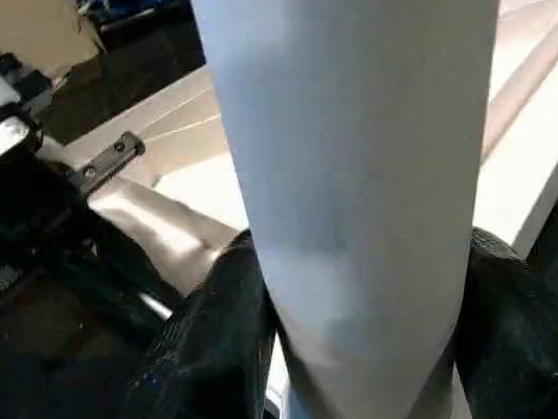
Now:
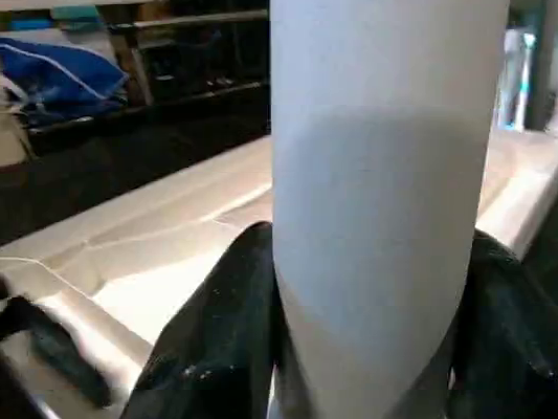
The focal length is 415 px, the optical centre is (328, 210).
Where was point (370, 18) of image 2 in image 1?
out of view
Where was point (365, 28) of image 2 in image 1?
out of view
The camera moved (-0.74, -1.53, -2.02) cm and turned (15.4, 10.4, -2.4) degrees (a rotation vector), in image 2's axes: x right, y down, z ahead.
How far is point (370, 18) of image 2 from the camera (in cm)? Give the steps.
Match in image 1: out of view, so can't triangulate
Estimated depth ≈ 6.0 cm
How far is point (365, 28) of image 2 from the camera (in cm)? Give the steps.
Match in image 1: out of view, so can't triangulate
Estimated depth ≈ 6.0 cm
